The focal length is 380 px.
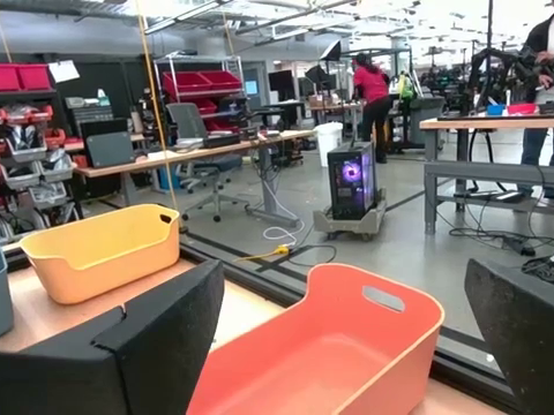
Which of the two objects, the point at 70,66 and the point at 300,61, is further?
the point at 300,61

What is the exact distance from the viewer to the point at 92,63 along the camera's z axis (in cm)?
375.6

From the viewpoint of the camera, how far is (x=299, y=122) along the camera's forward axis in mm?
4920

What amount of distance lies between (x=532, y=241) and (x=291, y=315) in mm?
2377

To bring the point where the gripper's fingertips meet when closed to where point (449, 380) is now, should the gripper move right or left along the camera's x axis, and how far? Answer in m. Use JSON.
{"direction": "right", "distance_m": 0.129}

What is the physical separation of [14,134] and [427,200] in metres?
2.326

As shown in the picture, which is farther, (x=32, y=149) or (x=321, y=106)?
(x=321, y=106)

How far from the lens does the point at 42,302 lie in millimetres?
544

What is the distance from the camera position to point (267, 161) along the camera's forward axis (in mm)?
2978

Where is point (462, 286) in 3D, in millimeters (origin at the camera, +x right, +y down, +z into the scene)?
(942, 402, 1828)

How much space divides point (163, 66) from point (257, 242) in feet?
9.367

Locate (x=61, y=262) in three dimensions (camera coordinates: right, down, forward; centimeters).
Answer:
(-27.3, 7.0, 49.7)

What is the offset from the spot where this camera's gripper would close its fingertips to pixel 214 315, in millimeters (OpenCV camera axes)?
(-36, 9, -9)

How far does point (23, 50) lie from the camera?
3980 millimetres

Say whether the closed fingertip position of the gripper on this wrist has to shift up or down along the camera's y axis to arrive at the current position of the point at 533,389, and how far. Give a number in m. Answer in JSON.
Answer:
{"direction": "down", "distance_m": 0.020}

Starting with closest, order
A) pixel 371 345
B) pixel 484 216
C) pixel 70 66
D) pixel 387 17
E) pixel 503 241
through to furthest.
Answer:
pixel 371 345
pixel 503 241
pixel 484 216
pixel 70 66
pixel 387 17

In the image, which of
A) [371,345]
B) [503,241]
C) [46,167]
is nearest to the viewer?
[371,345]

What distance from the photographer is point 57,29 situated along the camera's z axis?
13.498 ft

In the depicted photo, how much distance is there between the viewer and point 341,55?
4760 millimetres

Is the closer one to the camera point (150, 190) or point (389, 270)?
point (389, 270)

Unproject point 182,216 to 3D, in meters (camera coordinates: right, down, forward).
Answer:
(-0.846, 0.079, 3.483)

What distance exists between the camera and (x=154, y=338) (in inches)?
2.79

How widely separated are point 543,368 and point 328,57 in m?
5.142

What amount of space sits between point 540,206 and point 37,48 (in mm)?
4741

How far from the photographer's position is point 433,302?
293 mm

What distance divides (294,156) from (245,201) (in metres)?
1.389

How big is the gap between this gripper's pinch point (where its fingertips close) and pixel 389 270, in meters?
2.110
